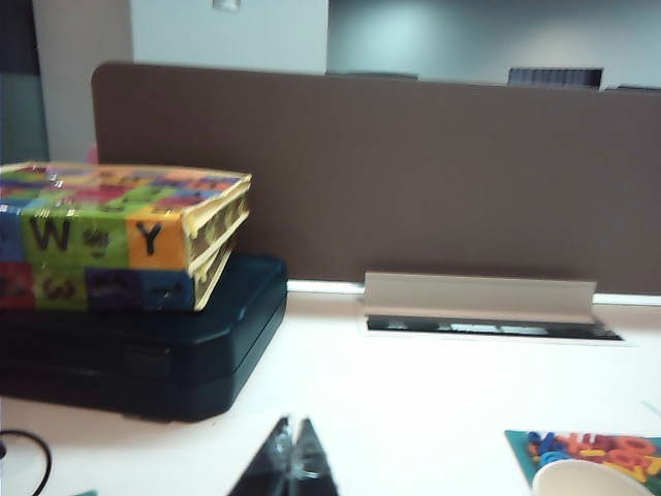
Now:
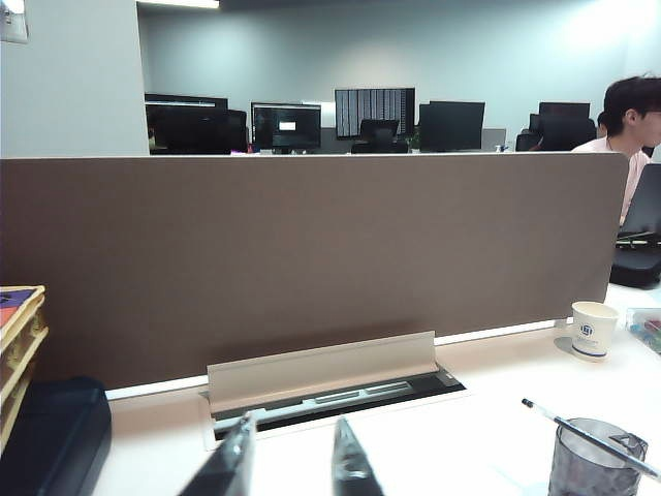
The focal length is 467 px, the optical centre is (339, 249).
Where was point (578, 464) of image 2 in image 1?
out of view
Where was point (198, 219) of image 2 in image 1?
[376, 137]
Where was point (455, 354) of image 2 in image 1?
[614, 313]
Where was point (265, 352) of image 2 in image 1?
[418, 274]
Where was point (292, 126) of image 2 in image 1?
hidden
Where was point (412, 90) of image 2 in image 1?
[599, 71]
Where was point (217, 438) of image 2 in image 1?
[369, 328]
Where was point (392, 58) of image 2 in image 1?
[581, 37]
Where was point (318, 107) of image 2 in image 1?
hidden
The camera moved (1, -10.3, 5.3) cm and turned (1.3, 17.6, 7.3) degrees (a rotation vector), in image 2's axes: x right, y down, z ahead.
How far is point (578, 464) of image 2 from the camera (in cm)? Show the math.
Match in image 1: out of view, so can't triangulate
Depth by eye ≈ 43.2 cm
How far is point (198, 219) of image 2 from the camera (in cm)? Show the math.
Match in image 1: (376, 137)
Lens distortion: small
With the camera's turn undone = (376, 137) rotated by (-1.3, -17.6, -7.3) degrees = (217, 151)
Parallax in y = 151 − 219 = -68 px
Pixels from centre = 151 − 249 = -98 px
Depth = (focal length × move down − pixels from centre × move ahead) ÷ parallax = (467 × (-10.3) − (-98) × 5.3) ÷ (-68) = (-4810.1 − (-519.4)) ÷ (-68) = -4290.7 ÷ (-68) = 63.1 cm
